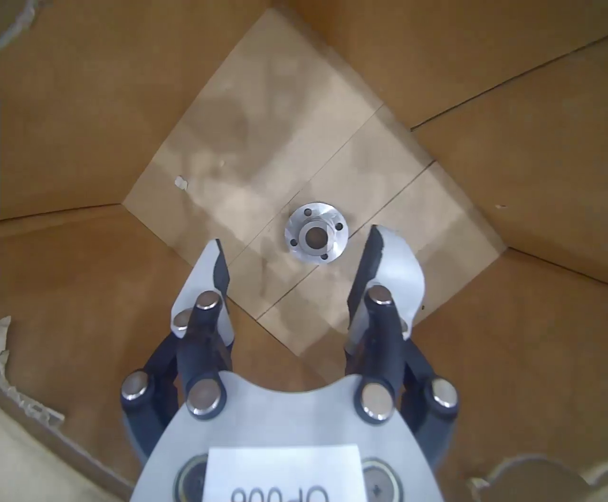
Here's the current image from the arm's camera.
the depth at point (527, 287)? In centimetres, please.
15.4
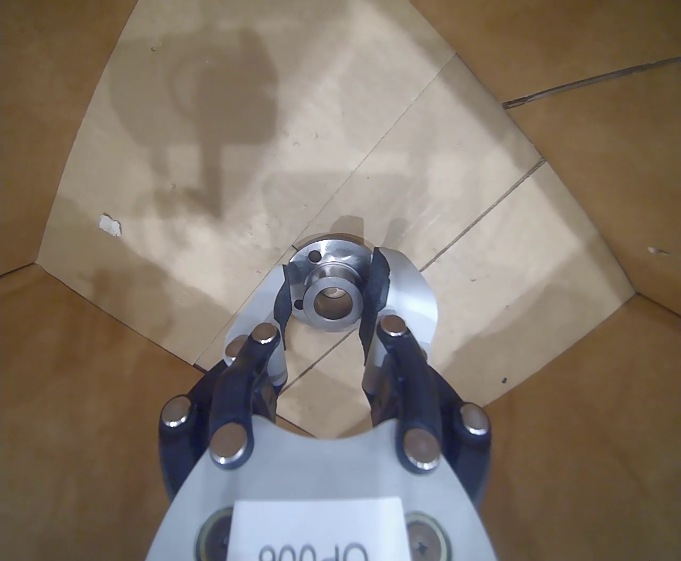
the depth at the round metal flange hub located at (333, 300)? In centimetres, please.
13.4
